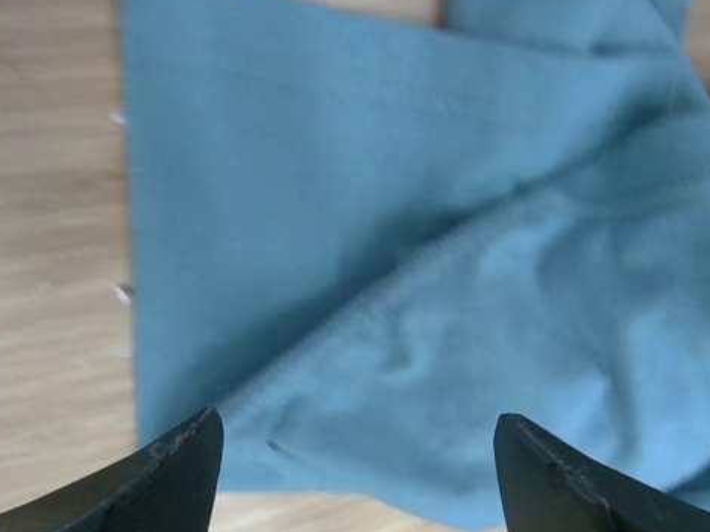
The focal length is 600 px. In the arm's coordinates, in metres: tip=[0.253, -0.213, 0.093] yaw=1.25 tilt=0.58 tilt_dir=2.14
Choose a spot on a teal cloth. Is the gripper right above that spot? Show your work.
Teal cloth: pixel (410, 234)
Spot straight below the gripper: (280, 314)
Gap right in the picture ~ 0.051 m
Gap up in the picture ~ 0.025 m
Picture right, in the arm's axes = (cos(yaw), sin(yaw)) = (cos(1.25), sin(1.25)) = (0.315, 0.949)
Picture up, in the arm's axes = (-sin(yaw), cos(yaw)) = (-0.949, 0.315)
Move = gap right * picture right + gap up * picture up = 0.051 * (0.315, 0.949) + 0.025 * (-0.949, 0.315) = (-0.008, 0.056) m
Goal = tip + move = (0.253, -0.213) + (-0.008, 0.056) = (0.245, -0.157) m
Distance to move = sqrt((-0.008)**2 + 0.056**2) = 0.057 m
Lined up (within 0.02 m)? 0.057 >= 0.02, so no
